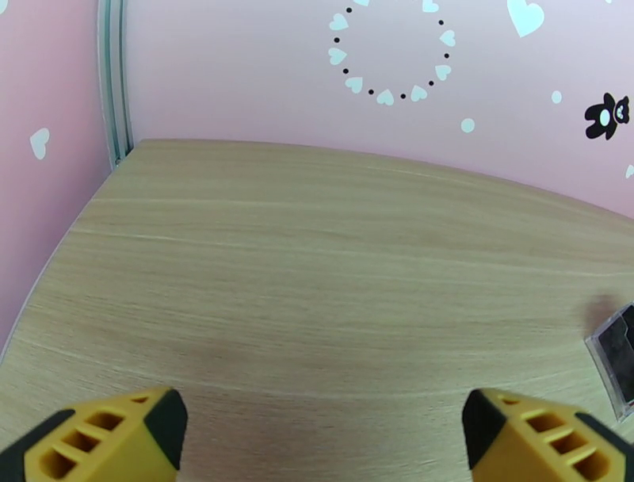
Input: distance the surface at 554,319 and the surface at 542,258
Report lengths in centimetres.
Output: 9.4 centimetres.
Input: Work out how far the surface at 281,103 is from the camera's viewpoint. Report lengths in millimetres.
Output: 407 millimetres.
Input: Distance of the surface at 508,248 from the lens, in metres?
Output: 0.332 metres.
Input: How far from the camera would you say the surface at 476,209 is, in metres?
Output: 0.379 metres.
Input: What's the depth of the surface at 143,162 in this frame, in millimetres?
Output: 366 millimetres.
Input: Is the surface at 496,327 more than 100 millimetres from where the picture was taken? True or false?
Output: True.
